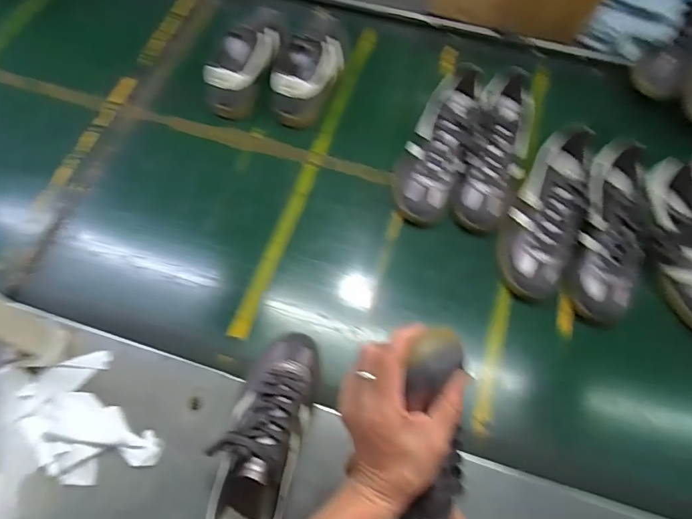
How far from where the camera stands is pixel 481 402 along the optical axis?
0.660m

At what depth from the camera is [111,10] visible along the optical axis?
116.2cm

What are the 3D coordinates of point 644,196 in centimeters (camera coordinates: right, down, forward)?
(46.0, -9.7, 74.3)

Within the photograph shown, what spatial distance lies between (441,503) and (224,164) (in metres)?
0.619

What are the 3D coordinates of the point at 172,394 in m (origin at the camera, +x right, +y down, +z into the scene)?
(-0.228, 0.177, 0.590)

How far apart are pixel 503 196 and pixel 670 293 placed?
0.307 metres

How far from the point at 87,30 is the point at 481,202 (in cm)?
108.8

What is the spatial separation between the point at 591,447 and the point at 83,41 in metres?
1.541

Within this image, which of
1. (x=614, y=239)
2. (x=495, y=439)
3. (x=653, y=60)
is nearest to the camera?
(x=614, y=239)

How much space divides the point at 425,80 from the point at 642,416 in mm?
725

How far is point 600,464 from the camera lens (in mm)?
980

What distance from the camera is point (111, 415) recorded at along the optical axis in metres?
0.570

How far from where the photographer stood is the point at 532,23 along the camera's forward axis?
2.950 ft

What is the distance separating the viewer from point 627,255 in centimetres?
70.8

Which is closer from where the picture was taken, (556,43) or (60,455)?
(60,455)

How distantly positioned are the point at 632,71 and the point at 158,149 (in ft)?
2.915

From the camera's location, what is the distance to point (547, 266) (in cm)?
72.6

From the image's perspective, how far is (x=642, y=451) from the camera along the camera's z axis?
2.874 ft

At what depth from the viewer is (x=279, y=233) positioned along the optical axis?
736 millimetres

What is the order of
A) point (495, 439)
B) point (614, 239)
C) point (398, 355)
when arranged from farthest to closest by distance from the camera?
point (495, 439)
point (614, 239)
point (398, 355)

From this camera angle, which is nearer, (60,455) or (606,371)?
(60,455)

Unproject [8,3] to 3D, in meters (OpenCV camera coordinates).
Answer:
(-0.763, -0.578, 0.999)

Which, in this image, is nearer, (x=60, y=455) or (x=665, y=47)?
(x=60, y=455)
